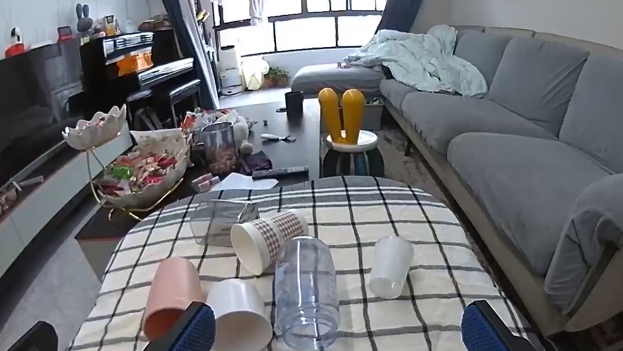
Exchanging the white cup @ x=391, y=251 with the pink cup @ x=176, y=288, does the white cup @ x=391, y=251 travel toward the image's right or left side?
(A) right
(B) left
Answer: (B)
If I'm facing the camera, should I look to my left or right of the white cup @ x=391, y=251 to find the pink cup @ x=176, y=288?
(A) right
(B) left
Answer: (A)
